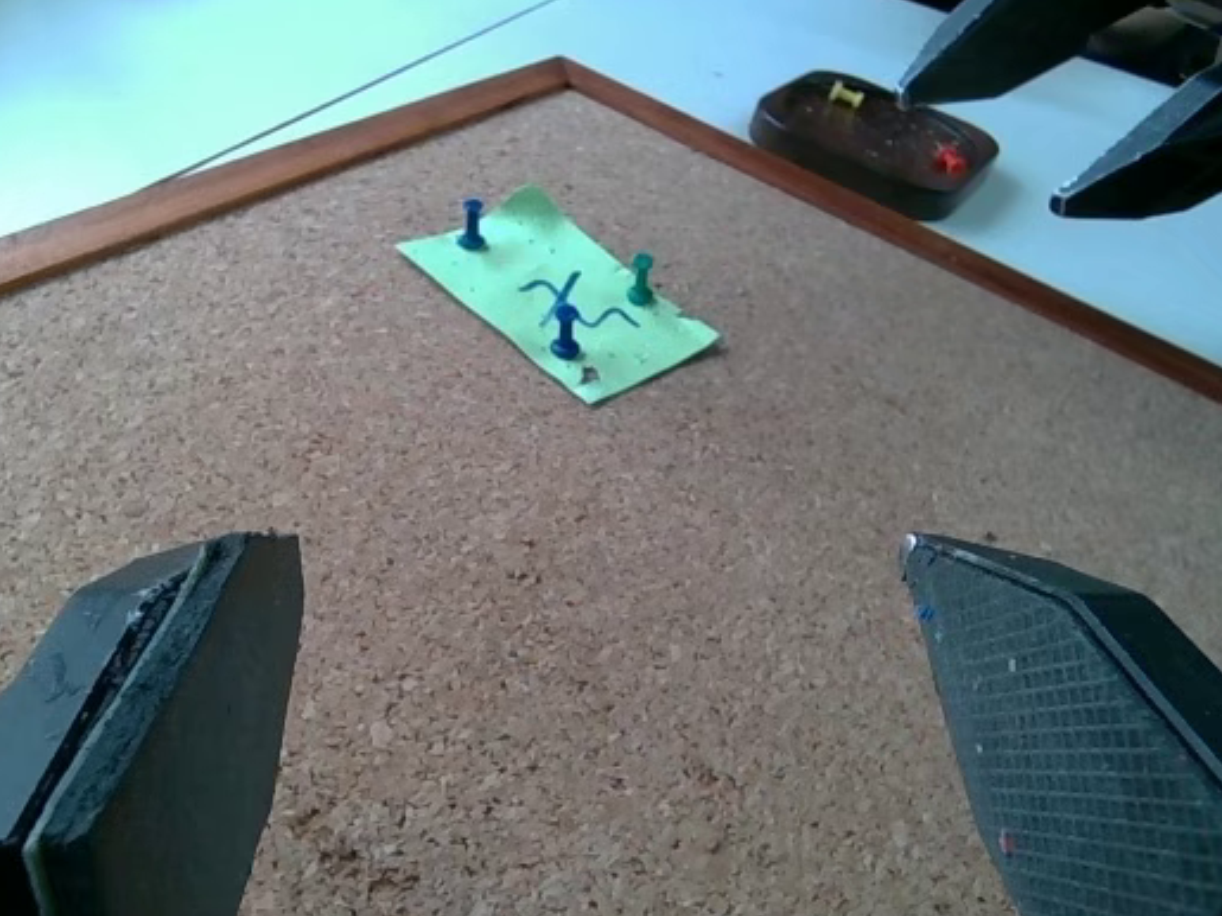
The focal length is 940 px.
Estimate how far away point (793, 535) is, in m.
0.205
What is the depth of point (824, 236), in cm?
30.4
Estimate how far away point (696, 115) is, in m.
0.386
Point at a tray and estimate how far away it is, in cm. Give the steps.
Position in the image: (879, 141)
Edges: (768, 94), (976, 186)
Size in pixels = √((976 - 768)² + (186 - 94)²) = 227 px
Physical size ≈ 8.9 cm
Depth = focal length × physical size / size in pixels = 940 × 8.9 / 227 = 36.9 cm
